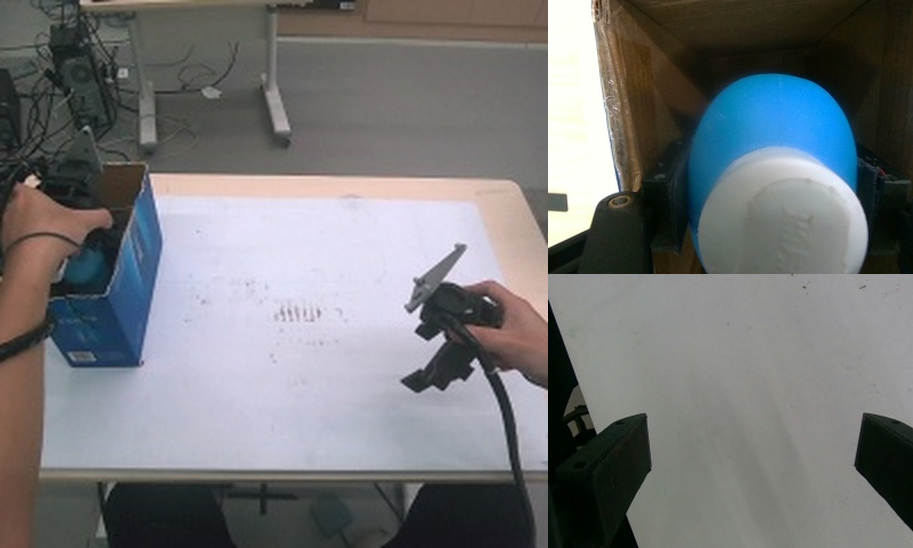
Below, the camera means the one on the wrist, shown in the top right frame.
Comparing how far the spot at [854, 54] and the spot at [803, 184] are from the camera, the nearer is the spot at [803, 184].
Out of the white cap @ [782, 215] and the spot at [571, 100], closest to the camera is the white cap @ [782, 215].
Weighing the spot at [622, 53] against the spot at [759, 193] for camera distance, the nearer is the spot at [759, 193].
In camera coordinates, the spot at [886, 241] has a depth of 3 inches.
The range from the camera to the spot at [912, 80] is 3 inches.
Measured point to point, the spot at [571, 100] and the white cap @ [782, 215] are 11 inches apart.
